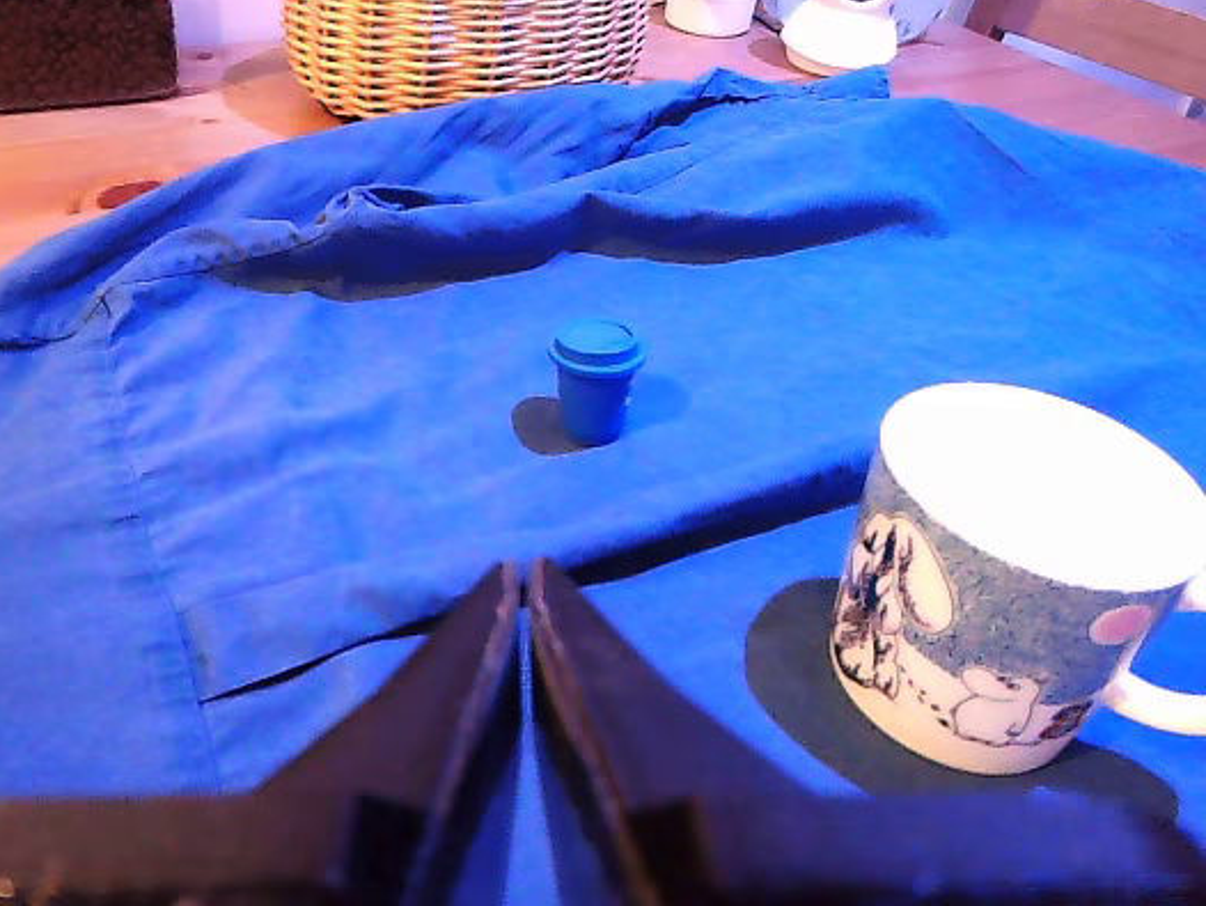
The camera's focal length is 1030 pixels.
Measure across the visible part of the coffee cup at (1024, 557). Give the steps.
Physical size: about 10.8 cm
Edges: (964, 770), (1069, 401)
Size in pixels = sqrt((1069 - 964)^2 + (770 - 401)^2) = 384 px
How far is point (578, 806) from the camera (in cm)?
8.8
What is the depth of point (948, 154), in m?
0.568
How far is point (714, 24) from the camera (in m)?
0.816
